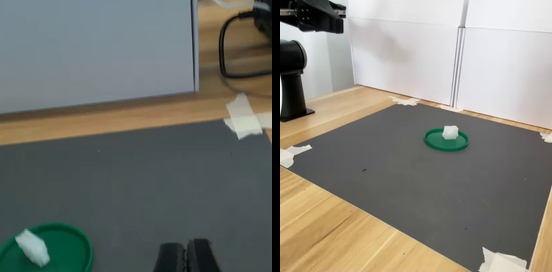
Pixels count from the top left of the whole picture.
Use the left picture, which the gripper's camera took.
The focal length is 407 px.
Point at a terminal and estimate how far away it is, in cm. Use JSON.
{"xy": [33, 247], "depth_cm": 34.8}
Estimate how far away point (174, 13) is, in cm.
49.5
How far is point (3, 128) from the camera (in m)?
0.537
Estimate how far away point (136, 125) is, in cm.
51.8
